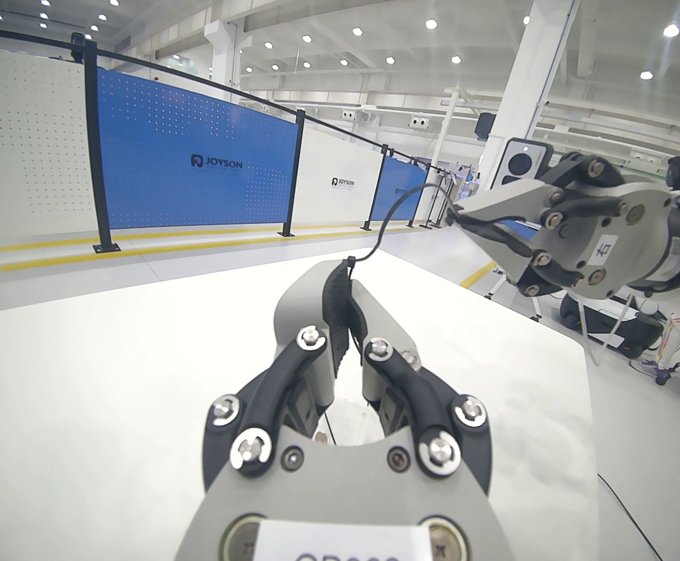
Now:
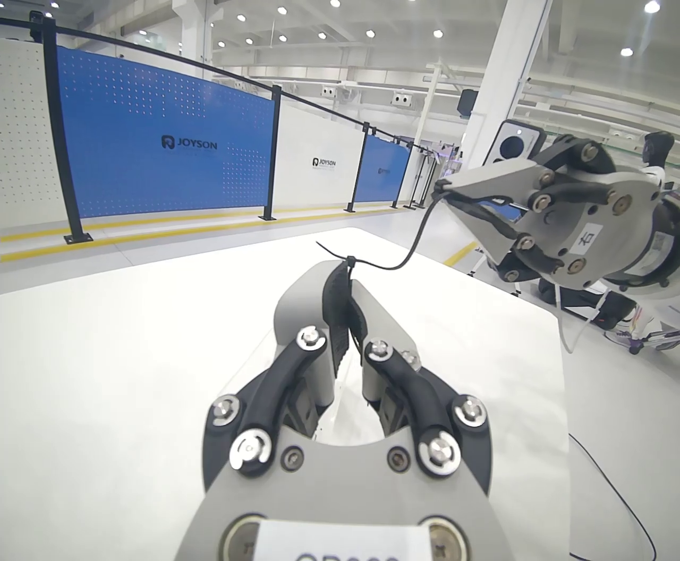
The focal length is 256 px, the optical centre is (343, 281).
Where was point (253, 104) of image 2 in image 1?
[277, 126]
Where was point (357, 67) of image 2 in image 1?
[377, 92]
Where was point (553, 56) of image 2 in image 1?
[572, 80]
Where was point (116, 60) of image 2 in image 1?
[150, 83]
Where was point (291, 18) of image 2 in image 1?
[315, 45]
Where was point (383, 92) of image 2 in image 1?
[401, 115]
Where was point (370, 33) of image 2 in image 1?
[390, 59]
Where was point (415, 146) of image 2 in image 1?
[432, 167]
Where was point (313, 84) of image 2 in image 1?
[334, 108]
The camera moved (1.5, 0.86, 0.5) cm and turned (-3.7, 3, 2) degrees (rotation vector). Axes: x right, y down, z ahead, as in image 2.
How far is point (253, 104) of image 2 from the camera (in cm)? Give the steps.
Same point in image 1: (277, 126)
Lens distortion: small
With the camera's turn undone = (277, 126) rotated by (3.7, -3, -2) degrees = (253, 103)
Parallax in y = 103 - 104 = -1 px, too small to triangulate
Depth by eye ≈ 195.0 cm
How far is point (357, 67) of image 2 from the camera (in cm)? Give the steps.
Same point in image 1: (377, 92)
Lens distortion: too large to triangulate
Depth by eye ≈ 469.1 cm
